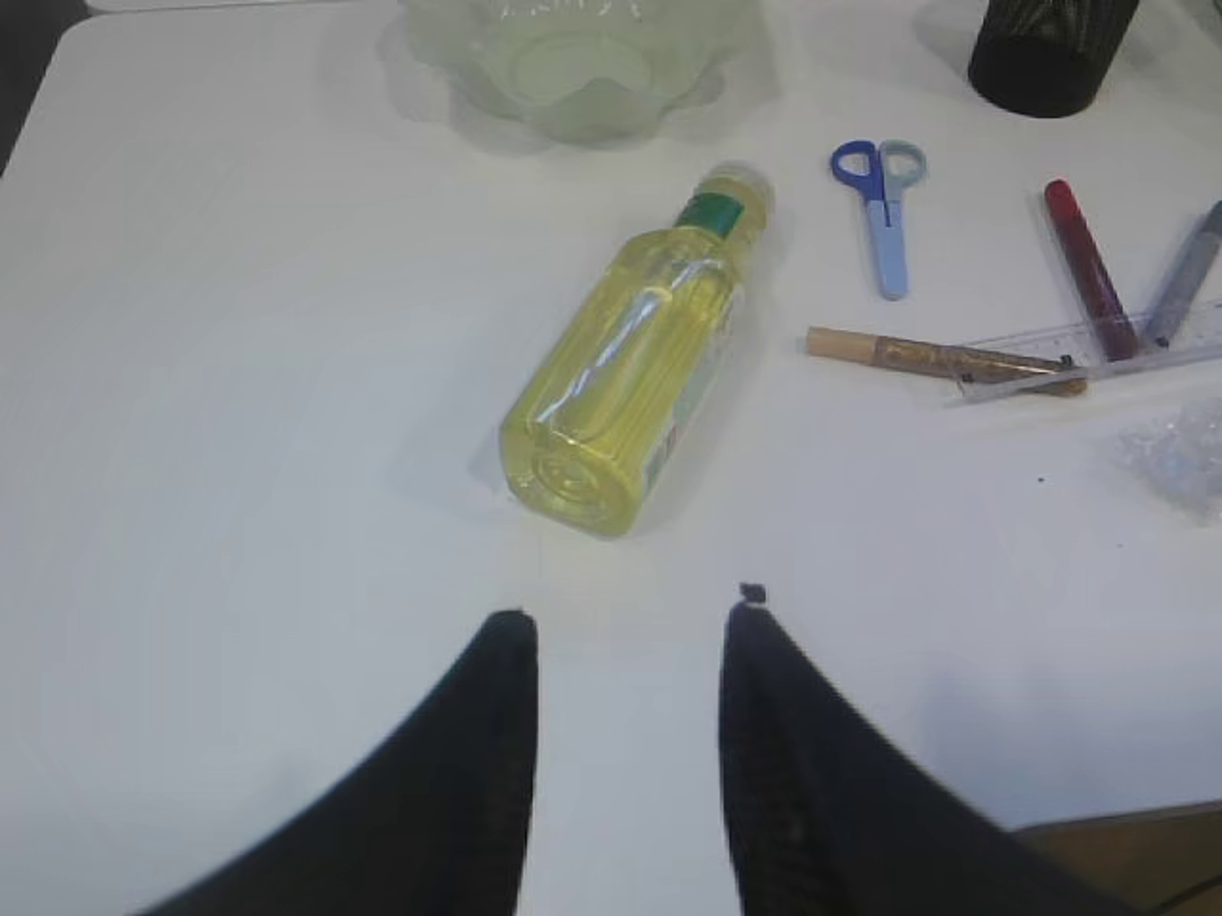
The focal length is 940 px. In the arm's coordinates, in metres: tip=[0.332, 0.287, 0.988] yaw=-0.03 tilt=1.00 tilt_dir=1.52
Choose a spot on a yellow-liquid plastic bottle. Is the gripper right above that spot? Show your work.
Yellow-liquid plastic bottle: pixel (592, 430)
Going straight down, the gripper lands: below the image
Gap right in the image ≈ -0.006 m
Gap up in the image ≈ 0.166 m
Image right, in the arm's axes = (cos(yaw), sin(yaw)) = (cos(-0.03), sin(-0.03)) = (1.000, -0.030)
Image up, in the arm's axes = (-sin(yaw), cos(yaw)) = (0.030, 1.000)
Move = gap right · image right + gap up · image up = -0.006 · (1.000, -0.030) + 0.166 · (0.030, 1.000) = (-0.001, 0.166) m
New position = tip + move = (0.332, 0.287) + (-0.001, 0.166) = (0.331, 0.453) m
Length of the move = √((-0.001)² + 0.166²) = 0.166 m
Lined up (within 0.02 m)? 0.166 ≥ 0.02, so no
